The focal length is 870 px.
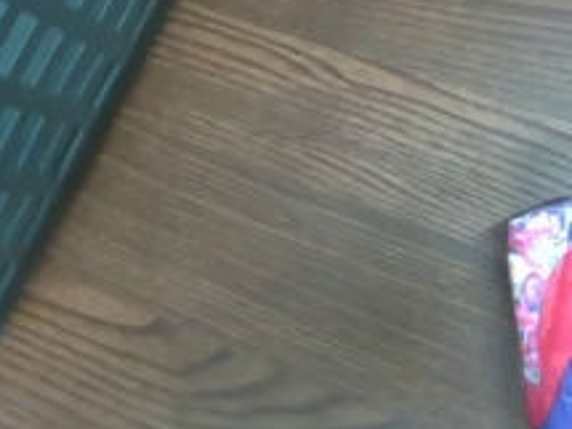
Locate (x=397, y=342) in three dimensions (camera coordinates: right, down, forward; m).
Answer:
(0.056, 0.063, 0.435)

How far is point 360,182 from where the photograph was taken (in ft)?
1.459

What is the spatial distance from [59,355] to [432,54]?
25.2 centimetres

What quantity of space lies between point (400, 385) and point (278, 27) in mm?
195

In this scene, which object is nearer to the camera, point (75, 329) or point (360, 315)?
point (360, 315)

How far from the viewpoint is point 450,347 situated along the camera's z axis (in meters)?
0.428

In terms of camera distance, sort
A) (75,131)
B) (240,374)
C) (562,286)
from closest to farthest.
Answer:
(562,286) < (75,131) < (240,374)

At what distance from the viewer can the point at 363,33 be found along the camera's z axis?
44.9 centimetres

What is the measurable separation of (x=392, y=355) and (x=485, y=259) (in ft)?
0.217

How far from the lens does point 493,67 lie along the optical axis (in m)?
0.429

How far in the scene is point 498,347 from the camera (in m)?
0.421

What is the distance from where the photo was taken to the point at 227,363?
458 millimetres

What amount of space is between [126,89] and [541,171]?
0.223 meters

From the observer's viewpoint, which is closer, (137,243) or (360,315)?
(360,315)

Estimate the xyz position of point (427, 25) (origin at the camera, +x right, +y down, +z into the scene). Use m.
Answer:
(0.074, -0.098, 0.439)

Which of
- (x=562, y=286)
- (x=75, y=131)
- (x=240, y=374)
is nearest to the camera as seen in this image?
(x=562, y=286)

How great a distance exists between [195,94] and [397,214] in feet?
0.419

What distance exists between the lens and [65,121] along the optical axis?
1.337 ft

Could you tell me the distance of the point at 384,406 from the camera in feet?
1.426

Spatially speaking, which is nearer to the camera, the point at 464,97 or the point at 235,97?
the point at 464,97

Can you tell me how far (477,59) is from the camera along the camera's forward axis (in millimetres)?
432

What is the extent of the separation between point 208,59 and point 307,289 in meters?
0.134

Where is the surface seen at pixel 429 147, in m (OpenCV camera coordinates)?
(0.074, -0.034, 0.436)
